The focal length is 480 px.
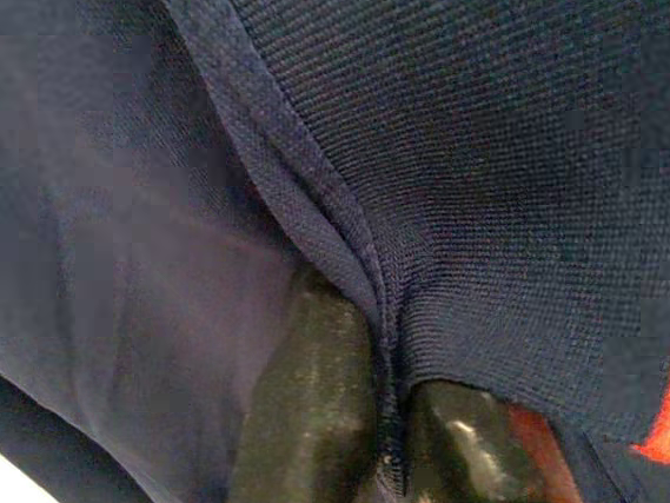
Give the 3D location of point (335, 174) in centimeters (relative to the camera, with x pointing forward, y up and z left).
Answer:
(6.8, 1.1, 0.0)

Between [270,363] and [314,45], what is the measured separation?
41 mm

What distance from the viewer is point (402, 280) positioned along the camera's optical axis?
0.240 ft

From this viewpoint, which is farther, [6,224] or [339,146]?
[6,224]

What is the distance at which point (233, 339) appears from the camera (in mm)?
120

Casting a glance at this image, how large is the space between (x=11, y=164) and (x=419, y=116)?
0.308 ft

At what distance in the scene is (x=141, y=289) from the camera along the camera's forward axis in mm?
122

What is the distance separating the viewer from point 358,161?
6.7 cm

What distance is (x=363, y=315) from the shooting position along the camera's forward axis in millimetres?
72

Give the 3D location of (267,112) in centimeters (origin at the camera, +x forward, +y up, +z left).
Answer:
(6.4, 1.9, 0.9)

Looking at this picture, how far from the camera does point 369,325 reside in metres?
0.072

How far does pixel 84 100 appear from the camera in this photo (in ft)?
0.279

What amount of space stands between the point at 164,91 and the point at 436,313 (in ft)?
0.182

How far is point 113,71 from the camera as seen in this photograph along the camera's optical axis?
79mm

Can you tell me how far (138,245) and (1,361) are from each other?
7.2cm

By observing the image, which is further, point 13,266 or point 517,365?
point 13,266

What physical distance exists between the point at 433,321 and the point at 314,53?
0.039 meters

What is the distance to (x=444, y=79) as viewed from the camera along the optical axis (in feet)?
0.188

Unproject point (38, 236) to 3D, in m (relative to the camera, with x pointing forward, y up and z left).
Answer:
(0.119, 0.004, 0.072)

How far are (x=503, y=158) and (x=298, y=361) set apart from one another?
3.7cm

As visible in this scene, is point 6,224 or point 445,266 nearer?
point 445,266
